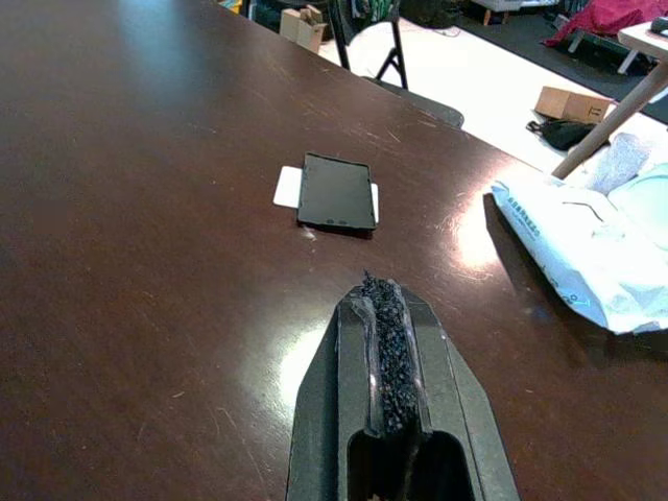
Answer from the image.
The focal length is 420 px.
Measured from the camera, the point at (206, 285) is 0.242 m away.
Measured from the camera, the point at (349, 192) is 0.333 m away.
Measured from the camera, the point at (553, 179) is 0.399 m away.
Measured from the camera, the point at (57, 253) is 0.236 m away.
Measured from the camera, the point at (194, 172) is 0.315 m away.
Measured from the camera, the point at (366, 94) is 0.476 m away.
